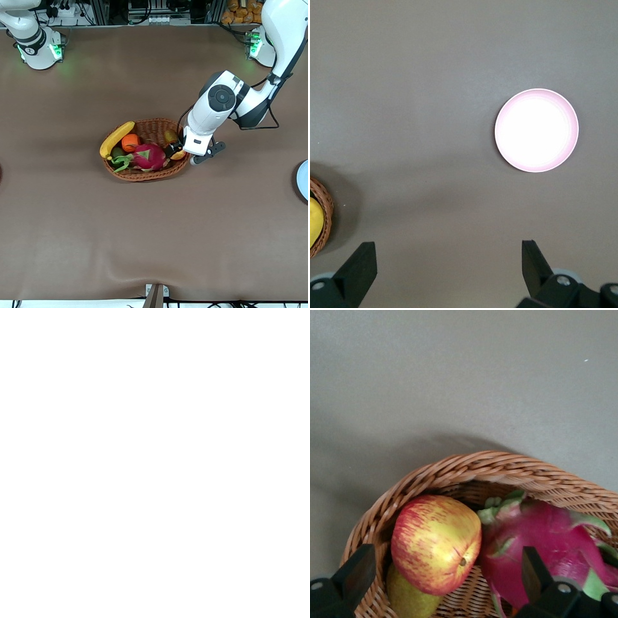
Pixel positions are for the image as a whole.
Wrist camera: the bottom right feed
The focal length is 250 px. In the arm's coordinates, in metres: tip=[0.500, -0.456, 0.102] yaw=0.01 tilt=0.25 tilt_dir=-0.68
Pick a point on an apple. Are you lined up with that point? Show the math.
Apple: at (436, 544)
Going straight down, the gripper lands at: (447, 553)
Error right in the image ≈ -0.007 m
Error up in the image ≈ 0.007 m
Image right, in the arm's axes = (cos(yaw), sin(yaw)) = (cos(0.01), sin(0.01)) = (1.000, 0.010)
Image up, in the arm's axes = (-sin(yaw), cos(yaw)) = (-0.010, 1.000)
Move = error right · image right + error up · image up = -0.007 · (1.000, 0.010) + 0.007 · (-0.010, 1.000) = (-0.007, 0.007) m
New position = tip + move = (0.500, -0.456) + (-0.007, 0.007) = (0.493, -0.449) m
Distance to move = √((-0.007)² + 0.007²) = 0.010 m
Lined up (within 0.02 m)? 0.010 < 0.02, so yes
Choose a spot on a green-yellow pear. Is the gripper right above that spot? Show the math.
Green-yellow pear: at (408, 602)
Going straight down, the gripper lands at: (447, 553)
Error right in the image ≈ -0.033 m
Error up in the image ≈ -0.070 m
Image right, in the arm's axes = (cos(yaw), sin(yaw)) = (cos(0.01), sin(0.01)) = (1.000, 0.010)
Image up, in the arm's axes = (-sin(yaw), cos(yaw)) = (-0.010, 1.000)
Move = error right · image right + error up · image up = -0.033 · (1.000, 0.010) + (-0.070) · (-0.010, 1.000) = (-0.032, -0.070) m
New position = tip + move = (0.500, -0.456) + (-0.032, -0.070) = (0.468, -0.526) m
Distance to move = √((-0.032)² + (-0.070)²) = 0.077 m
Lined up (within 0.02 m)? 0.077 ≥ 0.02, so no
